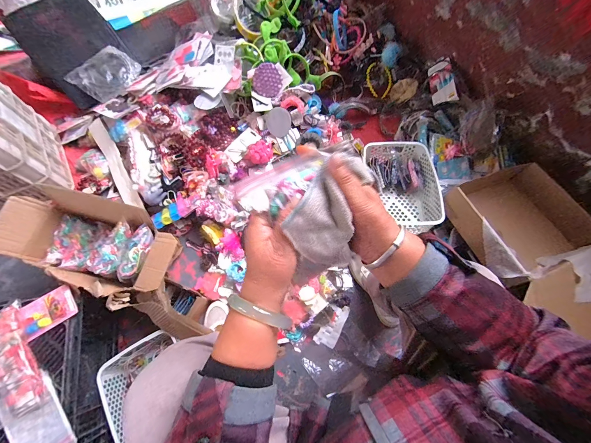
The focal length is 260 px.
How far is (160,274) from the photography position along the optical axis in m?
0.60

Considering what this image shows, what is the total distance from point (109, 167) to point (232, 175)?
16.75 inches

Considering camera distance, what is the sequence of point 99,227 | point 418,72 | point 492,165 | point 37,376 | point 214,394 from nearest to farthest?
point 214,394, point 37,376, point 99,227, point 492,165, point 418,72

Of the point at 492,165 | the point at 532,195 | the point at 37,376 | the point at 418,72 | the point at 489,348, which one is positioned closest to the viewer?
the point at 489,348

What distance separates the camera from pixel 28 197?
25.26 inches

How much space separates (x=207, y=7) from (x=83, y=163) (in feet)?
2.48

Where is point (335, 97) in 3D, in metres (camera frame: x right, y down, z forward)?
(0.169, -0.517, 1.092)

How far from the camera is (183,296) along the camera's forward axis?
0.72m

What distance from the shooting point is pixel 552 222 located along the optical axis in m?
0.76

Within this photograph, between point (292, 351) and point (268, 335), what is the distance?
1.718 feet

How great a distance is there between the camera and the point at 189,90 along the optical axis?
2.983ft

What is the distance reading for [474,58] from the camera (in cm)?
93.5

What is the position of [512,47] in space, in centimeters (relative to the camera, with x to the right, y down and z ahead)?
(68.5, -54.7, 82.6)

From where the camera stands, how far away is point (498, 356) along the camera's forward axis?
0.886 ft

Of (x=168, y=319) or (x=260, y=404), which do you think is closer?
(x=260, y=404)

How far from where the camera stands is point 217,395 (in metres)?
0.24

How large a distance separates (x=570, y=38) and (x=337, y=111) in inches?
26.73

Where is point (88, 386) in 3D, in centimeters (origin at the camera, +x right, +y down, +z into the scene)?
(-47.0, 37.4, 59.4)

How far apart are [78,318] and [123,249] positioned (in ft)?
0.58

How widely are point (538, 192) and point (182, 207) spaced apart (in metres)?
1.06

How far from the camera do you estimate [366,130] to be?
107.0cm

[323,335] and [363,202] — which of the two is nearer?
[363,202]
